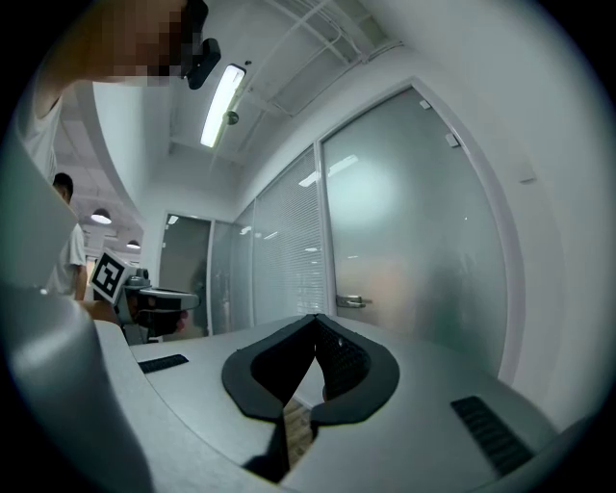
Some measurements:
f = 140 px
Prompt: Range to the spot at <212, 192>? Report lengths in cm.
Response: 251.2 cm

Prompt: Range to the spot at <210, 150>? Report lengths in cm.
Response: 231.7 cm

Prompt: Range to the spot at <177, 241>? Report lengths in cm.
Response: 204.5 cm

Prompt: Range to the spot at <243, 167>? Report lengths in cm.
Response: 278.4 cm

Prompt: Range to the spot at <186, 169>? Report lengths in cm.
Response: 214.8 cm

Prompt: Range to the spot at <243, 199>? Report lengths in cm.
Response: 238.2 cm

